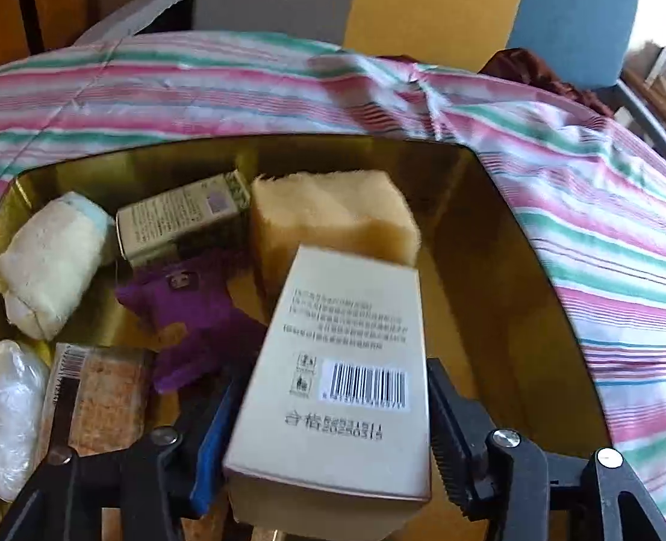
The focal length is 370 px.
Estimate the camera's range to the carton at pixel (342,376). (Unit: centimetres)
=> Around 9.5 centimetres.
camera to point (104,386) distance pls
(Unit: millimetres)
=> Depth: 128 millimetres.
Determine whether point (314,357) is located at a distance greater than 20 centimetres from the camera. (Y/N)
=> N
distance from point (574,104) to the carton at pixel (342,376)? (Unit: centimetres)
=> About 50.2 centimetres, straight-line.
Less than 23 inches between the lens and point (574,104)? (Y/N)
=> Y
